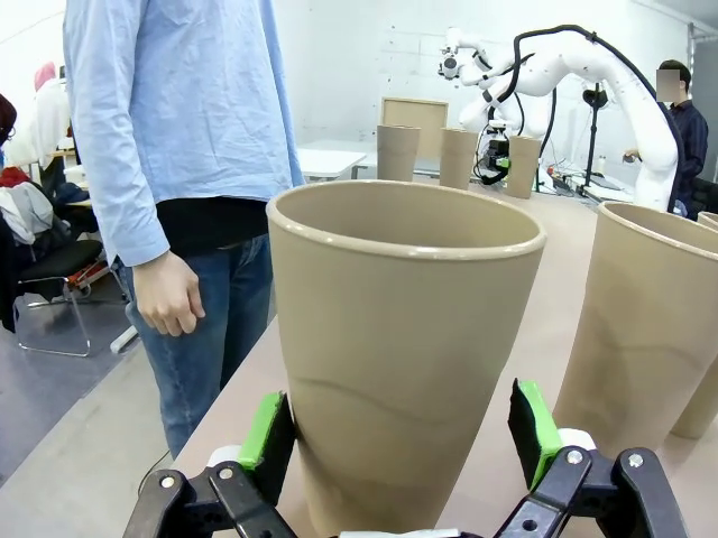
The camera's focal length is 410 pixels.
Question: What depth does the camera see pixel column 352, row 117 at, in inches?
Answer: 143.8 in

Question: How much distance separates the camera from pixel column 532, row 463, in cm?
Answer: 9.6 cm

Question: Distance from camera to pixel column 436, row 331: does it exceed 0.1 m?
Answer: no

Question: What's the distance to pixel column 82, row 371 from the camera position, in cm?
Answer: 152.5 cm

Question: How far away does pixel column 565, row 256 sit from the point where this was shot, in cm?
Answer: 58.5 cm

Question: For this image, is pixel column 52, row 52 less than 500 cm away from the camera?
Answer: yes

